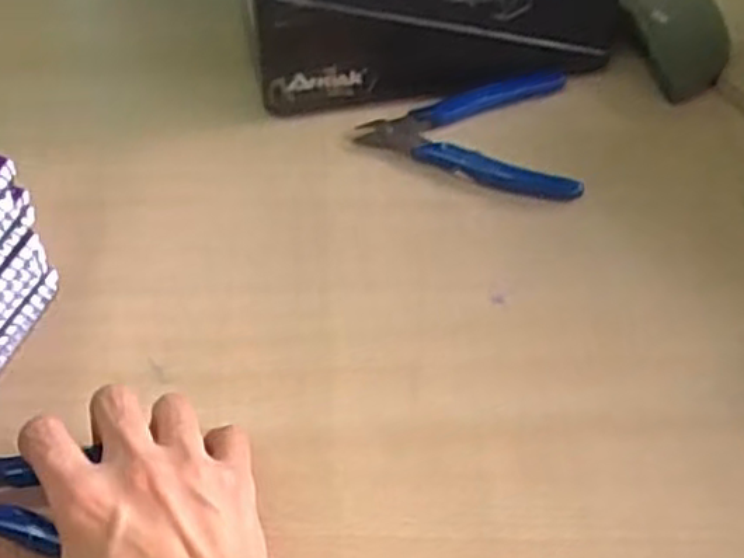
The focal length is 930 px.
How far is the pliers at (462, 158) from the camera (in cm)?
52.1
